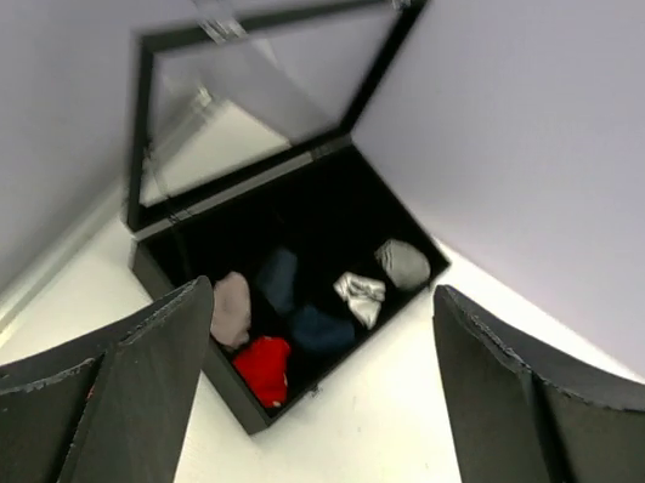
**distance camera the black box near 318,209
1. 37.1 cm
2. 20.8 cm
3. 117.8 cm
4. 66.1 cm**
4

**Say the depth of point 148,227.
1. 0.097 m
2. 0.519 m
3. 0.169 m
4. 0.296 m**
2

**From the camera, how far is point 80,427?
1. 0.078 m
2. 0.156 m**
1

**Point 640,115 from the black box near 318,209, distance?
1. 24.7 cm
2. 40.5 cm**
2

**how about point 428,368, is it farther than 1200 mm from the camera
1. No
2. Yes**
1

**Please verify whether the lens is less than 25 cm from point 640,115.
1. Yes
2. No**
2

